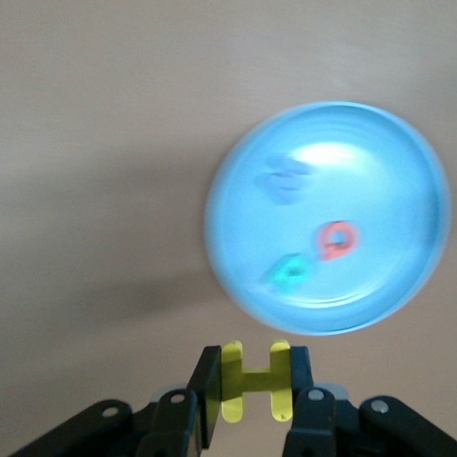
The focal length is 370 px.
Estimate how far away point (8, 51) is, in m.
0.27
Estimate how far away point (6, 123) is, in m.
0.28
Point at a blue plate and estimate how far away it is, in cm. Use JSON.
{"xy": [327, 208], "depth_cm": 31.9}
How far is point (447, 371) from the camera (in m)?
0.39
